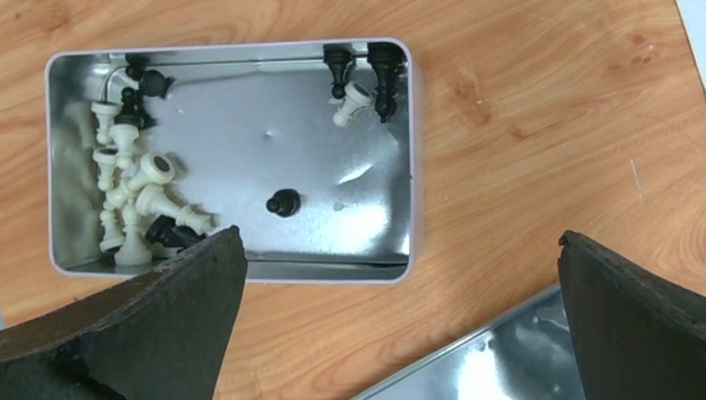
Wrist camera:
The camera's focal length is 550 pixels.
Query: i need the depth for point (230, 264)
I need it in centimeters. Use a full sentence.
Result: The z-distance from the camera to point (230, 264) is 14.1 centimeters.
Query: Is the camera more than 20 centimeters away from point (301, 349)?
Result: yes
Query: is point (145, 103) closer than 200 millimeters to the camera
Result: no
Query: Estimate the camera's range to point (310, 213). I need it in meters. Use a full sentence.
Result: The camera sees point (310, 213) at a depth of 0.318 meters.
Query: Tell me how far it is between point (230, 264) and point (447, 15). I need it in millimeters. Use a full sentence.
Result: distance from point (230, 264) to point (447, 15) is roughly 206 millimeters
